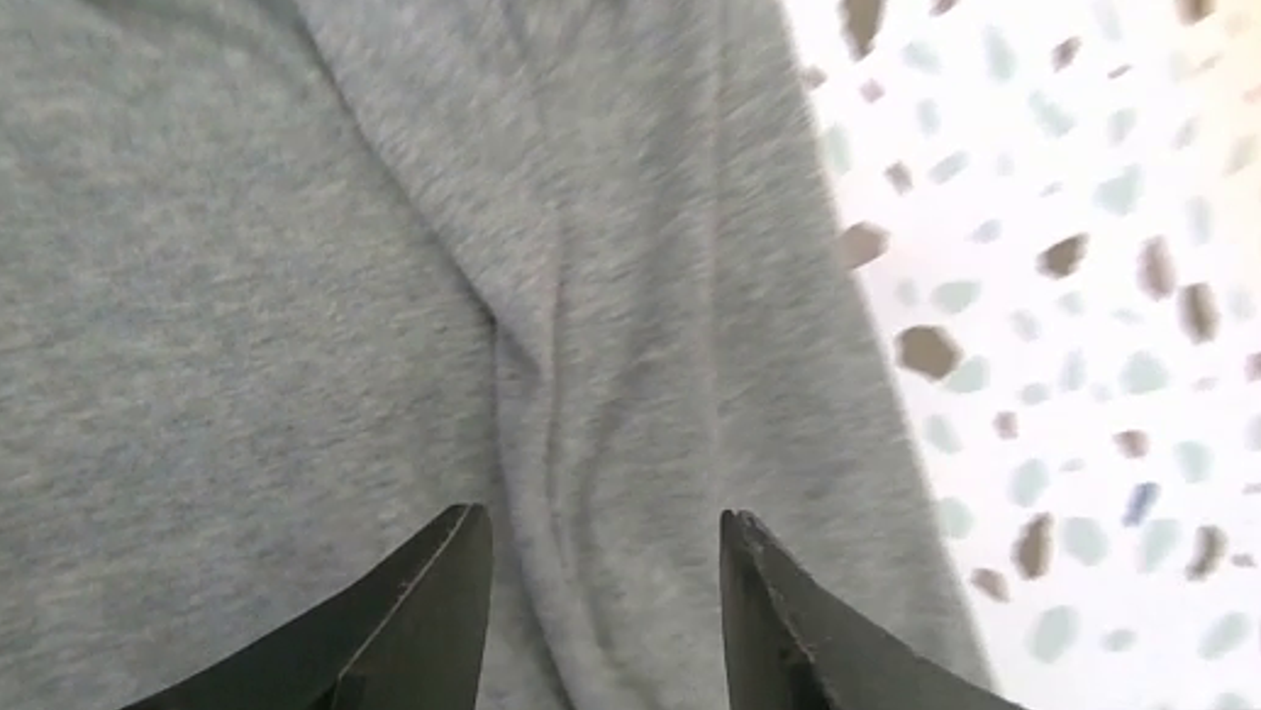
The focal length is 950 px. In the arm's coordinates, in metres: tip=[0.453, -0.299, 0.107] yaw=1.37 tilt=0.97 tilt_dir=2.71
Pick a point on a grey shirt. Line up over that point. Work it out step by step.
Grey shirt: pixel (337, 176)
Going straight down, the gripper lands at: (511, 504)
Gap right in the image ~ -0.040 m
Gap up in the image ~ 0.075 m
Image right, in the arm's axes = (cos(yaw), sin(yaw)) = (cos(1.37), sin(1.37)) = (0.199, 0.980)
Image up, in the arm's axes = (-sin(yaw), cos(yaw)) = (-0.980, 0.199)
Move = gap right * image right + gap up * image up = -0.040 * (0.199, 0.980) + 0.075 * (-0.980, 0.199) = (-0.081, -0.024) m
Target = tip + move = (0.453, -0.299) + (-0.081, -0.024) = (0.372, -0.323) m
Length of the move = sqrt((-0.081)**2 + (-0.024)**2) = 0.084 m
Lined up before the move (within 0.02 m)? 0.084 >= 0.02, so no
